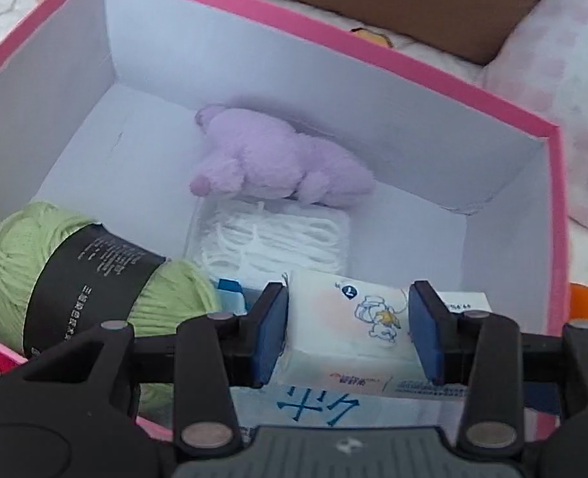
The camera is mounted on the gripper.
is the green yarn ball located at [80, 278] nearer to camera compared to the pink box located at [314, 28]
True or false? True.
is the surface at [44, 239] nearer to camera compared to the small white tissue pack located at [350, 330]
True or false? False.
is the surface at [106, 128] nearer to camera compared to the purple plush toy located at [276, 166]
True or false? False.
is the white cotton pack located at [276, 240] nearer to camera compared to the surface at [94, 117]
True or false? True.
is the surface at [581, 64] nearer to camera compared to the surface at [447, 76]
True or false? False.
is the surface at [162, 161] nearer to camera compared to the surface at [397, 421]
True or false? False.
